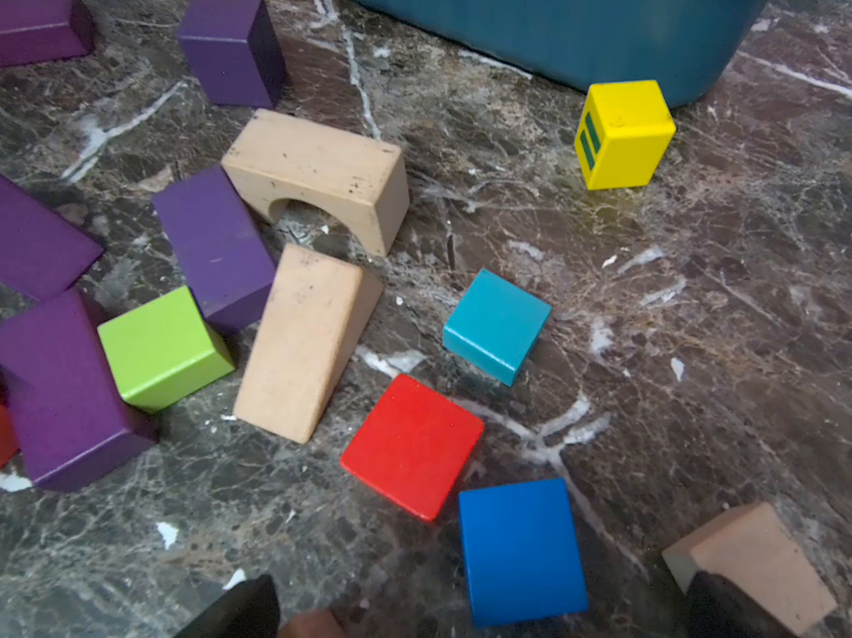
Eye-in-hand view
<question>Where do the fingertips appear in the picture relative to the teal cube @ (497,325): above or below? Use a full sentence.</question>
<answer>In the picture, the fingertips are below the teal cube @ (497,325).</answer>
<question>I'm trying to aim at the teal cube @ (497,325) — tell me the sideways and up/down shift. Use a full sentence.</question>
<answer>The planar move that aligns the end effector with the teal cube @ (497,325) is 0.3 inches to the right and 1.3 inches up.</answer>
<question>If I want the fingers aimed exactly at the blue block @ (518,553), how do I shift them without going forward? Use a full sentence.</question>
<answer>Aiming the tool tip at the blue block @ (518,553) without moving forward requires 0.4 inches to the right and 0.0 inches up.</answer>
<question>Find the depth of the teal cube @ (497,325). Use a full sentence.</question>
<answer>The teal cube @ (497,325) appears at a camera distance of 5.8 inches.</answer>
